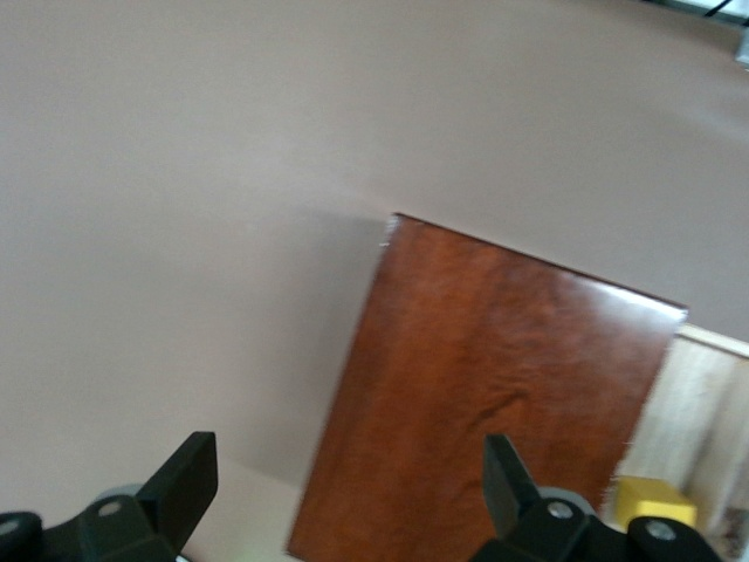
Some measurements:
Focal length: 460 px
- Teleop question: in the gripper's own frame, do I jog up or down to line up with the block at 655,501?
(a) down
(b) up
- a
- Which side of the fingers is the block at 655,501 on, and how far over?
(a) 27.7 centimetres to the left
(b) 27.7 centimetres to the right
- b
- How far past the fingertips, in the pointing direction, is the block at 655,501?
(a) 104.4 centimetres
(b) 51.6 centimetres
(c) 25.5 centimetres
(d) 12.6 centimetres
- c
